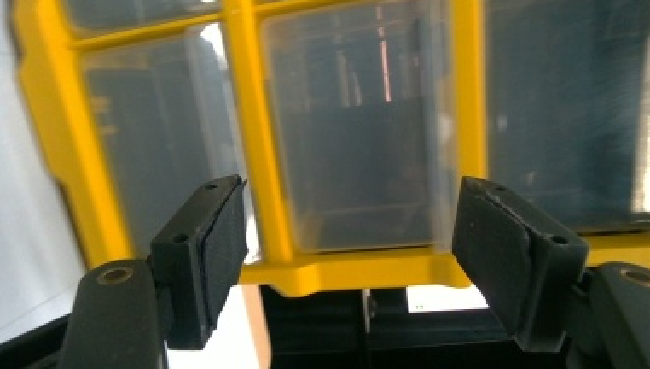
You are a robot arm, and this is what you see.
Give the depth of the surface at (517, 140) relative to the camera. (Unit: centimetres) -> Close to 16.8 cm.
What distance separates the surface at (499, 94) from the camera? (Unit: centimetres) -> The surface at (499, 94) sits about 16.4 cm away.
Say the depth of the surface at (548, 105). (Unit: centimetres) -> Roughly 16.3 cm from the viewpoint.
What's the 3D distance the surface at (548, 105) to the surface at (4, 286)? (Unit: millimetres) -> roughly 254 mm
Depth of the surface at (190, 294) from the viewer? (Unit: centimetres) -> That's 7.1 cm.
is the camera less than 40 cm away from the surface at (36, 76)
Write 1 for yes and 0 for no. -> 1
